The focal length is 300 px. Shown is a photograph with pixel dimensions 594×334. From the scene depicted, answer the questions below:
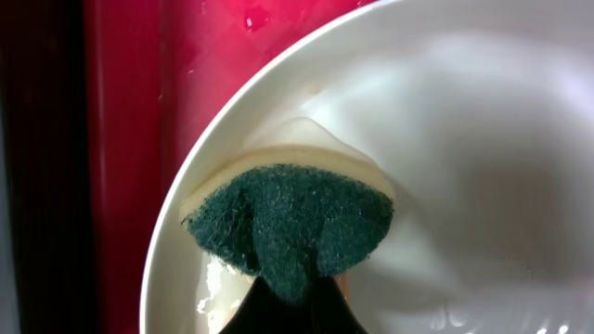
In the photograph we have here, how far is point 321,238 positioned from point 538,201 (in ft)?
0.238

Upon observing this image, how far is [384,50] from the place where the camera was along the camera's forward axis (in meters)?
0.085

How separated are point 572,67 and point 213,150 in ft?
0.348

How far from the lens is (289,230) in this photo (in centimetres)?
7.7

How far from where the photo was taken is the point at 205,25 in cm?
9.1

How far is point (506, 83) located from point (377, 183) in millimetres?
48

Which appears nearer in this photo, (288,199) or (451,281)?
(288,199)

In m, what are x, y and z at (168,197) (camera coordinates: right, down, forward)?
(-0.037, 0.009, 0.087)

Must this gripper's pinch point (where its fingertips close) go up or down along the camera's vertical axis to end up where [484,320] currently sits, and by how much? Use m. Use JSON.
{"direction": "down", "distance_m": 0.018}

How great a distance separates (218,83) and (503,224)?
0.101 m

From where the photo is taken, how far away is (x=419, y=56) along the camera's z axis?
0.283ft

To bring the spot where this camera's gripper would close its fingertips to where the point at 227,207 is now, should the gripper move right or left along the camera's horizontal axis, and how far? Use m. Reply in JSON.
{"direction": "left", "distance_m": 0.017}

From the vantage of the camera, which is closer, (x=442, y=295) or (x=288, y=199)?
(x=288, y=199)

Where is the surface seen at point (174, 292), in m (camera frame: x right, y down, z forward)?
(-0.038, 0.039, 0.092)

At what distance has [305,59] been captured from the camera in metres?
0.083

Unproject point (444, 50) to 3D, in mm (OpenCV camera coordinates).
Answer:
(42, -34, 86)

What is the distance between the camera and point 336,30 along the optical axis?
80 mm

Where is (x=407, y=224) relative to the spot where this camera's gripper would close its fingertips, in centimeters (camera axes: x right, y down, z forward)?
(3.6, -1.5, 0.0)

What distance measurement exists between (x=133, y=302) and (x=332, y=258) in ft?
0.212

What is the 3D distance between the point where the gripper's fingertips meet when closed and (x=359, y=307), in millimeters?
26

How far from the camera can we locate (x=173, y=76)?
0.306 feet

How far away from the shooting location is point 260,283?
7.5 cm

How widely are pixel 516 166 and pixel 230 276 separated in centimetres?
9.5

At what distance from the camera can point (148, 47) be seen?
90mm
